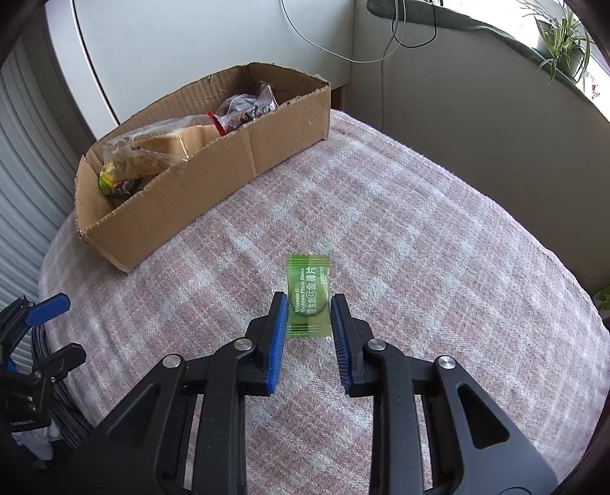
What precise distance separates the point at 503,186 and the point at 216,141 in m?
0.67

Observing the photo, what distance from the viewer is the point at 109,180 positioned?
0.19 meters

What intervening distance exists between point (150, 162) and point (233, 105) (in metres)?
0.14

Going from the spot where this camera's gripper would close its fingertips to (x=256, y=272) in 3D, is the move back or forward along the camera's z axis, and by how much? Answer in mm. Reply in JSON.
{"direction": "forward", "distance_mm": 33}

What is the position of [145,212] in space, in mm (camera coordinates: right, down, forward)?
(-113, -20, 137)

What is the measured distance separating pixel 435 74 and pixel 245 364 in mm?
645

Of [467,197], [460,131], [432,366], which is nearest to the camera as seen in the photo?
[432,366]

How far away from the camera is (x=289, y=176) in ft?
0.68

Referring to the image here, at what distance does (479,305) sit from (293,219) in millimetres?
164

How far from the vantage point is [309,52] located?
16.28 inches

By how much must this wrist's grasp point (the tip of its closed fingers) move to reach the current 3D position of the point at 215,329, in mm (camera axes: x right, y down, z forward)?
(-61, 22, 11)

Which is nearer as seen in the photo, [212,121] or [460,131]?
[212,121]

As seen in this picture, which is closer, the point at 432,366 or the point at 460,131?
the point at 432,366

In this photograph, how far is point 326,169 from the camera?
0.691 ft

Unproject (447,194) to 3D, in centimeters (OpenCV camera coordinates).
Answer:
(13.6, -4.5, 19.5)

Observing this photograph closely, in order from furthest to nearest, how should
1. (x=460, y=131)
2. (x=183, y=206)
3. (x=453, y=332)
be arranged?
(x=460, y=131) > (x=183, y=206) > (x=453, y=332)

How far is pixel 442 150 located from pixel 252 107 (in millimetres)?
570

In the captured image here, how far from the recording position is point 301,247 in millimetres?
171

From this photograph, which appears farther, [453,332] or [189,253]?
[189,253]

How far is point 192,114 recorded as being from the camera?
0.25 metres

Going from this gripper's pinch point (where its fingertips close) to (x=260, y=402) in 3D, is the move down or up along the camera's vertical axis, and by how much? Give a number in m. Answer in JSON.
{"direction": "down", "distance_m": 0.061}

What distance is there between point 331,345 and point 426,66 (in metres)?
0.62

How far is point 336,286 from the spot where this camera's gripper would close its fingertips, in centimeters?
3.4

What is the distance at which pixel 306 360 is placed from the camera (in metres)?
0.13

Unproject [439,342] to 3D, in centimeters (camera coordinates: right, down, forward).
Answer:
(9.1, 6.9, 13.1)

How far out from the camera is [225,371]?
0.06m

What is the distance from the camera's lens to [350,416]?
111 mm
